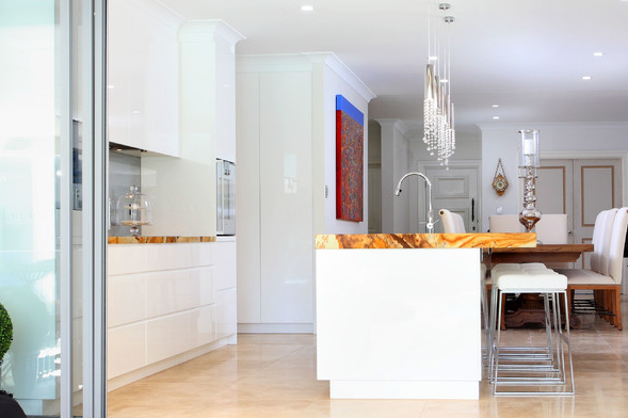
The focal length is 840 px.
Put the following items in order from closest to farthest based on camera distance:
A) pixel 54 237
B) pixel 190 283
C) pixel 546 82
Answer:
pixel 54 237, pixel 190 283, pixel 546 82

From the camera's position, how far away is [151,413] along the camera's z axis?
4.00 metres

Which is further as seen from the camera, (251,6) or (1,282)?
(251,6)

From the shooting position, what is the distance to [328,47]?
7.06m

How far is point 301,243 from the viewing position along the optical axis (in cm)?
735

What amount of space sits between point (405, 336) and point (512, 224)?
512cm

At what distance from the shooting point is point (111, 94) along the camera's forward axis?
5.01m

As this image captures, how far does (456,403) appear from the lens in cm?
410

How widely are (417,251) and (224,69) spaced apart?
2811 mm

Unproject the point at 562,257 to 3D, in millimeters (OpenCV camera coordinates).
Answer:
(2396, 466, 7985)

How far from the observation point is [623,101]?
32.2 feet

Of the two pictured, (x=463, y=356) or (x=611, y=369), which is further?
(x=611, y=369)

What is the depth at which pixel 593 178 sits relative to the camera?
11670mm

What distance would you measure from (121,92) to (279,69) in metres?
2.49

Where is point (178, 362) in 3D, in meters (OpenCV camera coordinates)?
(-0.92, 1.04, 5.75)

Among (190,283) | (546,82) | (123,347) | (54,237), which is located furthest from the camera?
(546,82)

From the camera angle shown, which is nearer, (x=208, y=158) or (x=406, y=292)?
(x=406, y=292)

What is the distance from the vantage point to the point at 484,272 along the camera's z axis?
6310mm

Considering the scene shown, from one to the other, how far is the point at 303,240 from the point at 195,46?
1.94 m

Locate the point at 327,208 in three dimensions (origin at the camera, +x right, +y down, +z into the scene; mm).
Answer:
(126, -3, 7476)

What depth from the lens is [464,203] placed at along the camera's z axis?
1331cm

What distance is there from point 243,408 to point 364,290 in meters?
0.85

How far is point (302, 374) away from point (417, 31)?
2.84 metres
